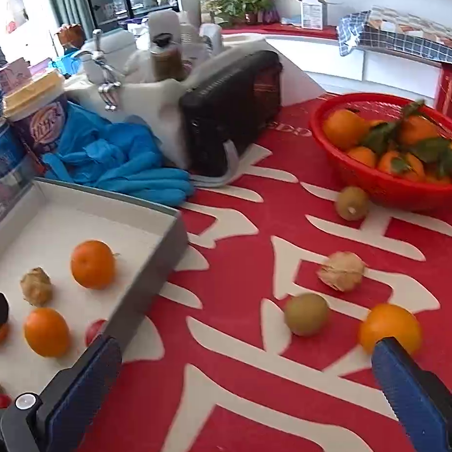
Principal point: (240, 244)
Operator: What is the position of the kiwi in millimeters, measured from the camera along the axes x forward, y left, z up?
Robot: (166, -35, -36)
